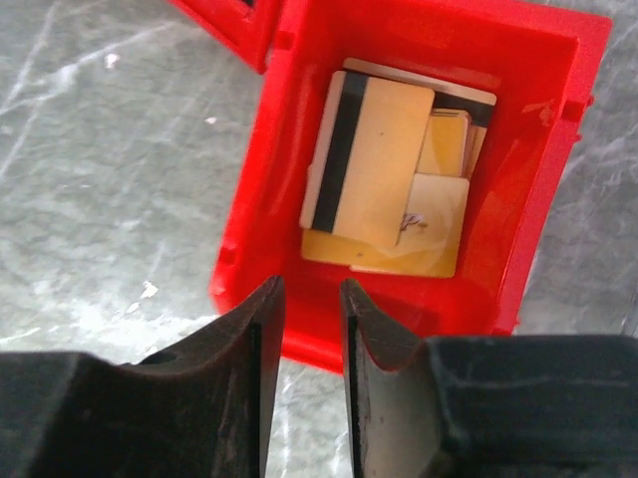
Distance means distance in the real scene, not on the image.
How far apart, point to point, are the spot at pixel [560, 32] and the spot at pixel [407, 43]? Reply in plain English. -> Estimated: 6.6 centimetres.
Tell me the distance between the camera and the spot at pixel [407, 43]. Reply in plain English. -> 18.2 centimetres from the camera.
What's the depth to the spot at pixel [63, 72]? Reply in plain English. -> That's 24.8 centimetres.
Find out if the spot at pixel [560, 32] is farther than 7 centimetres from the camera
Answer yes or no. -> yes
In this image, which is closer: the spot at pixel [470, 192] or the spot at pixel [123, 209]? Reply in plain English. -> The spot at pixel [470, 192] is nearer the lens.
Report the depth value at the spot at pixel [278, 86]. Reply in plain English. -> That's 15.4 centimetres.
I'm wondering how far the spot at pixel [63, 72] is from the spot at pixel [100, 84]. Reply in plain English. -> Looks like 2.7 centimetres.
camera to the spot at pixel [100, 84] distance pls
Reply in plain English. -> It's about 24.6 centimetres away.
